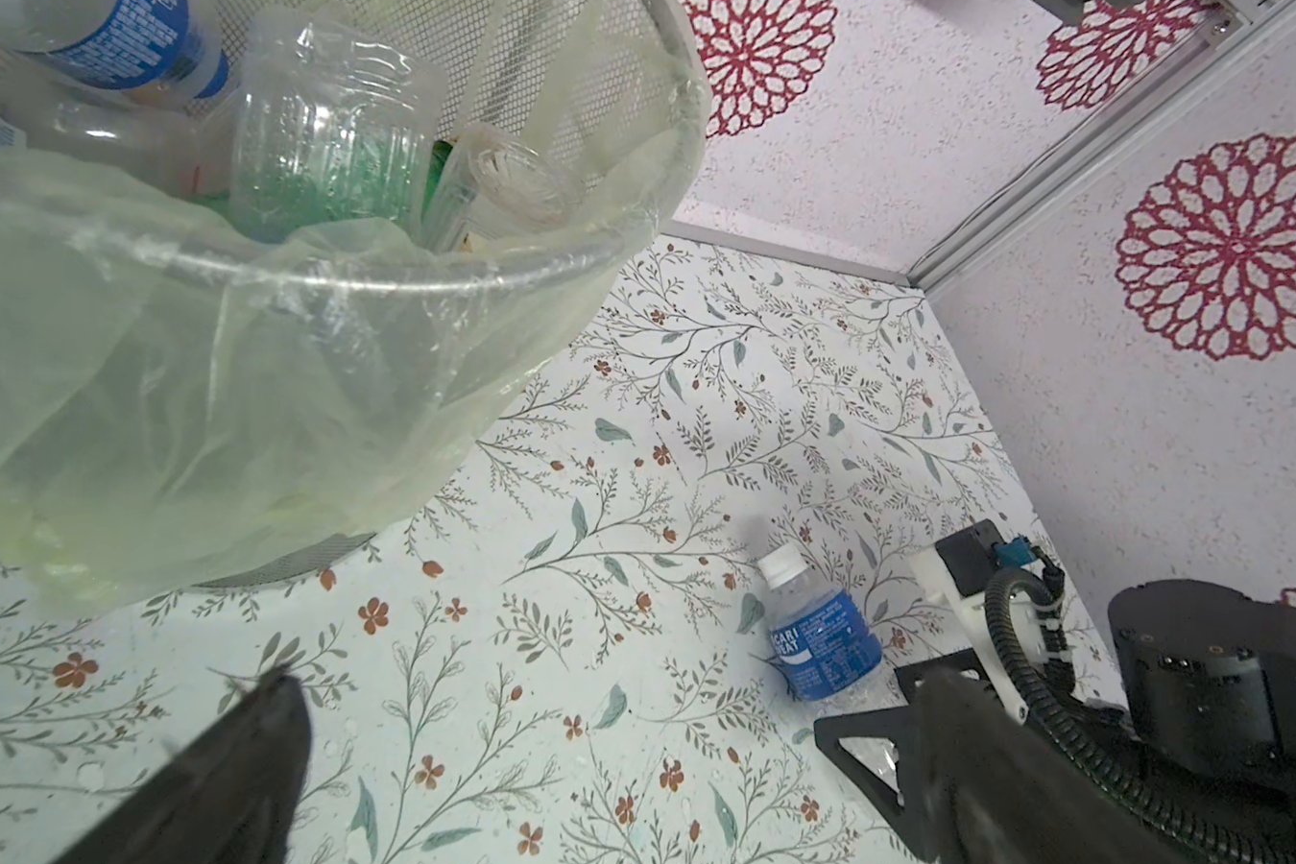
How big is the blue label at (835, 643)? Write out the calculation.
Actual size ≈ 6.1 cm
Opposite edges: (783, 672), (867, 626)
Size in the image = √((867 - 783)² + (672 - 626)²) = 96 px
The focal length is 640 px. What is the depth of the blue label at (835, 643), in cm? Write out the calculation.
Distance = focal length × actual size / size in the image = 640 × 6.1 / 96 = 40.7 cm
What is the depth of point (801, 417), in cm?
59.2
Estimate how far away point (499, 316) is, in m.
0.148
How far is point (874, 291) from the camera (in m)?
0.771
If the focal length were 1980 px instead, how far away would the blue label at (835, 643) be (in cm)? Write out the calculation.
Distance = focal length × actual size / size in the image = 1980 × 6.1 / 96 = 125.8 cm
